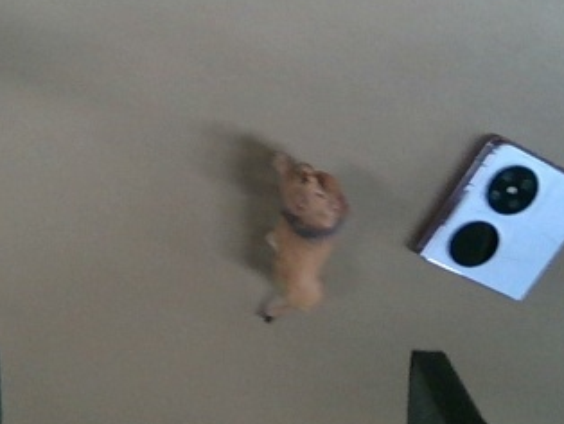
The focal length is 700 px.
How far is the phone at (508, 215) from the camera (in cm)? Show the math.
True size ≈ 8.4 cm
Edges: (465, 277), (547, 161)
Apparent size = sqrt((547 - 465)^2 + (277 - 161)^2) = 142 px
Distance = focal length * true size / apparent size = 700 * 8.4 / 142 = 41.4 cm
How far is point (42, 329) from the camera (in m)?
0.433
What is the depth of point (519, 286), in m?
0.427
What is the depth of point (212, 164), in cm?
40.0
